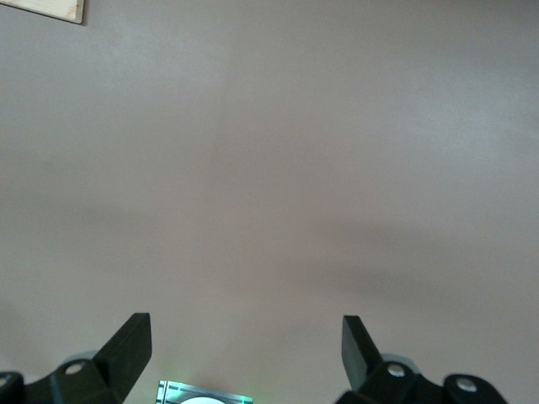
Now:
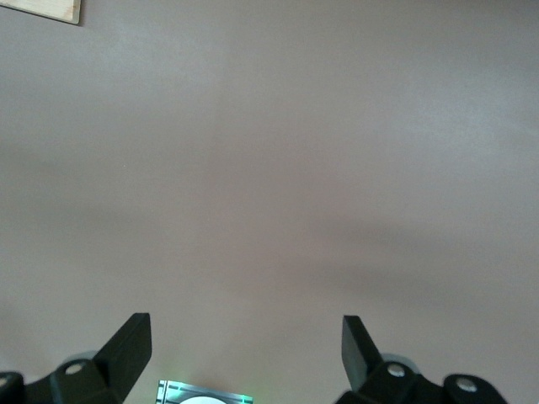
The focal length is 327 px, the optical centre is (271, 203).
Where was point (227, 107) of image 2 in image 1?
[230, 107]
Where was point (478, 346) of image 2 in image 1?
[479, 348]
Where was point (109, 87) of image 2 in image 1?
[112, 87]
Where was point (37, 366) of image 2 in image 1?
[37, 366]
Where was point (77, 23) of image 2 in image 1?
[79, 22]
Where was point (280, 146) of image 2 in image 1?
[283, 146]
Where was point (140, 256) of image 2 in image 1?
[141, 256]
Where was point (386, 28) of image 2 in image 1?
[390, 29]
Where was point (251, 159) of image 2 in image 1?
[253, 160]
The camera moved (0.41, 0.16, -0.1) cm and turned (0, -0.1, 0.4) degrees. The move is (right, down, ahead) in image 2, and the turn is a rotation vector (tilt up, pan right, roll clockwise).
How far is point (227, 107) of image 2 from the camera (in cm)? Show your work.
Same point in image 1: (230, 107)
Lens distortion: small
With the camera's turn undone = (230, 107) rotated by (0, 0.1, -0.4) degrees = (230, 107)
Disparity in x = 230 - 227 = 3 px, too small to triangulate
Depth ≈ 53.5 cm
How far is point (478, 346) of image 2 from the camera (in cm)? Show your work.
Same point in image 1: (479, 348)
Lens distortion: small
With the camera's turn undone = (479, 348) rotated by (0, 0.1, -0.4) degrees = (481, 347)
Disparity in x = 481 - 478 = 3 px, too small to triangulate
Depth ≈ 63.3 cm
